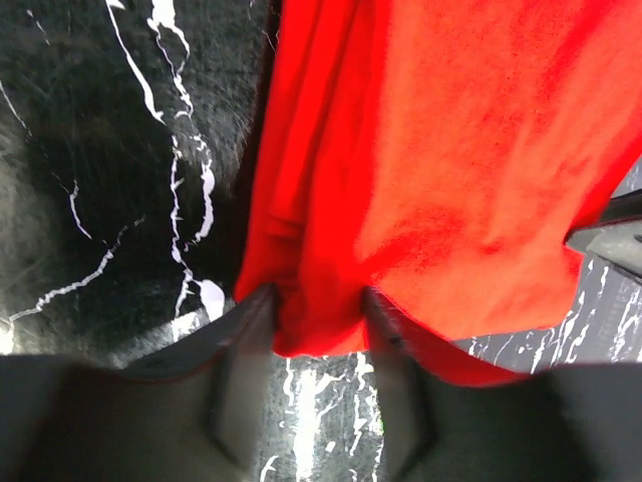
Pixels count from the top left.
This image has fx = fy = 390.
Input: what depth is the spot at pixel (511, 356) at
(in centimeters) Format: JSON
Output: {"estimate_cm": 31.1}
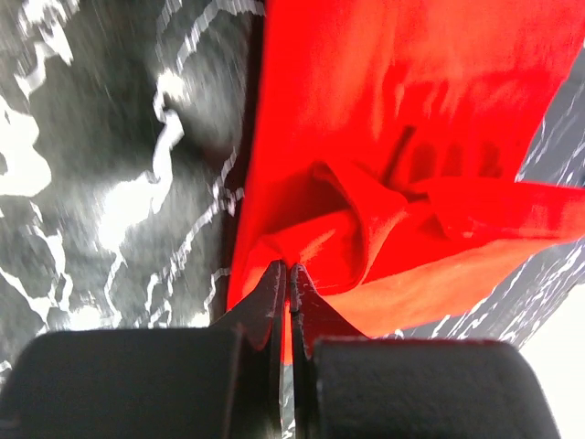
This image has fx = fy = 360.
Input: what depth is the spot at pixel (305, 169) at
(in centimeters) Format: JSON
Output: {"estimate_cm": 17.5}
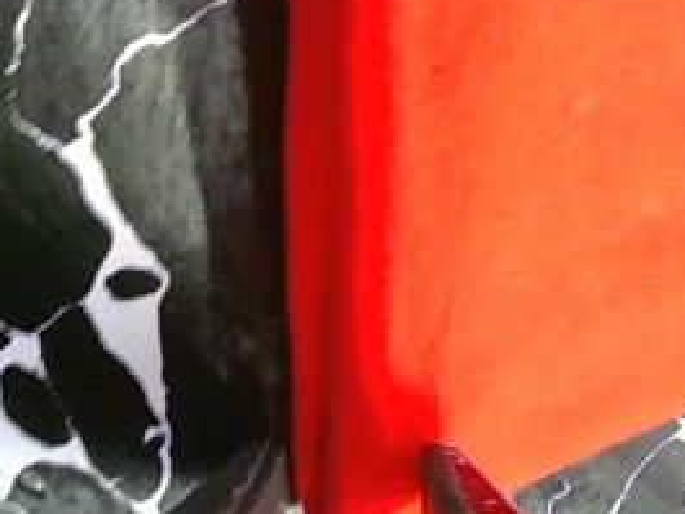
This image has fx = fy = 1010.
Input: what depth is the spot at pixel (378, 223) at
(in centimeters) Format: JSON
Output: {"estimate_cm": 12.9}
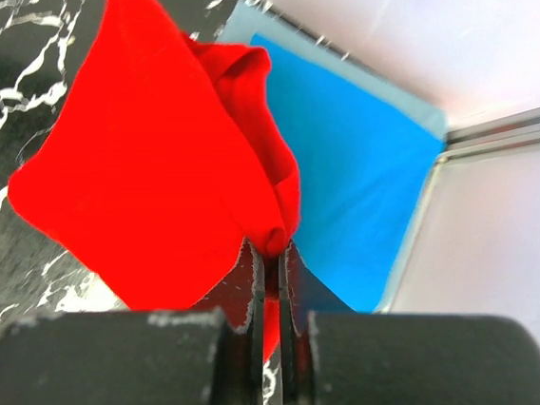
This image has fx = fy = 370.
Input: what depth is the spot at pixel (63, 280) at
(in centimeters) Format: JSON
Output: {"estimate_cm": 32.3}
